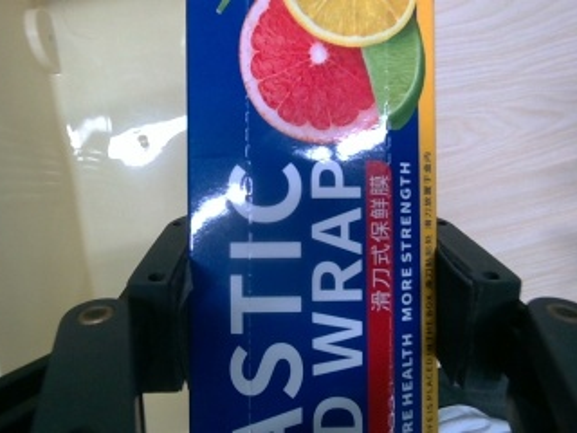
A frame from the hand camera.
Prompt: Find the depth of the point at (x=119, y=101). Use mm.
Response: around 349 millimetres

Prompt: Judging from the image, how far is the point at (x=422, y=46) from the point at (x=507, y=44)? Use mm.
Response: around 421 millimetres

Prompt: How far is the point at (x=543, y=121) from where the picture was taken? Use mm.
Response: around 439 millimetres

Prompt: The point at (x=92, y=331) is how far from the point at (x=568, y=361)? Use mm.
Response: around 72 millimetres

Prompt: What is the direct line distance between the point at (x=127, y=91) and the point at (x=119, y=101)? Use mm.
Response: around 12 millimetres

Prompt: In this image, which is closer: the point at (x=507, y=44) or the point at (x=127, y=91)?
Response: the point at (x=127, y=91)

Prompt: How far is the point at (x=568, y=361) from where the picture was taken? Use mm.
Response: around 58 millimetres

